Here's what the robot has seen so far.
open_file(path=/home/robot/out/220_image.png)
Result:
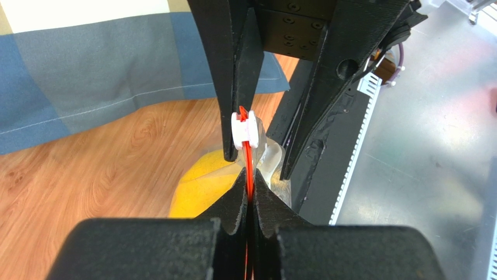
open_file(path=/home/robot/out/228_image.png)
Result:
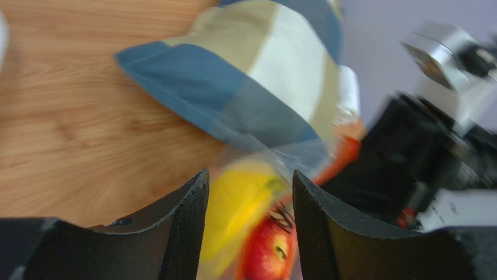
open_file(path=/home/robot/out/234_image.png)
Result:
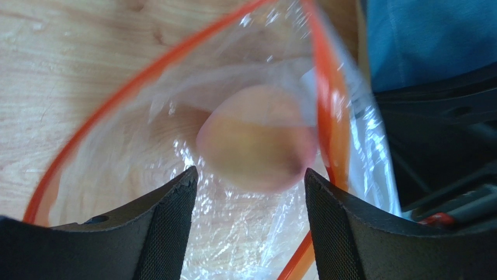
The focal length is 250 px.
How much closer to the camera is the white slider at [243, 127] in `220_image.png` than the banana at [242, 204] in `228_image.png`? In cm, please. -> 13.5
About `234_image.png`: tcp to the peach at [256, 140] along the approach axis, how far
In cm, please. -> 2.4
